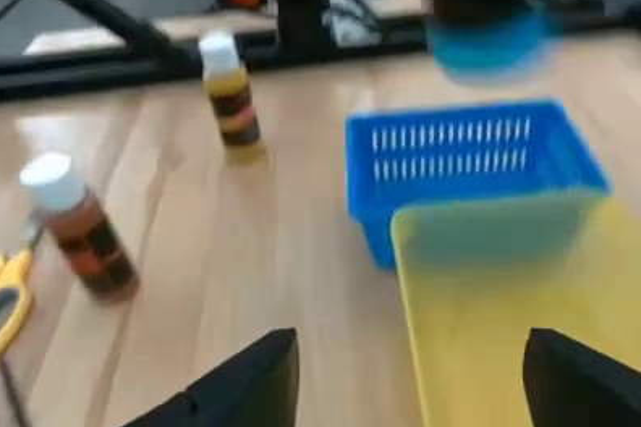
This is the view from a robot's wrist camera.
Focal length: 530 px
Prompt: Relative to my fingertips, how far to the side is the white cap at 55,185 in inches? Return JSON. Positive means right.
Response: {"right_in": -6.9}

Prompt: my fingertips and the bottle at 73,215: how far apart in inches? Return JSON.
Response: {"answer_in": 10.1}

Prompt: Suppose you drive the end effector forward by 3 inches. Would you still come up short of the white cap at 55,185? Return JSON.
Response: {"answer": true}

